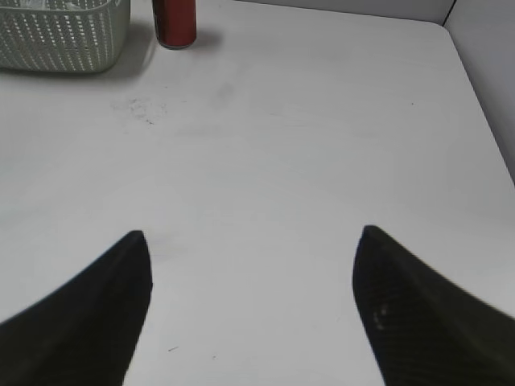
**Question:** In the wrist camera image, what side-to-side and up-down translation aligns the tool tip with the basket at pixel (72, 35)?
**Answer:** 18.9 cm to the left and 3.6 cm up

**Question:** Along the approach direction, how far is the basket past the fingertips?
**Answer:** approx. 35.8 cm

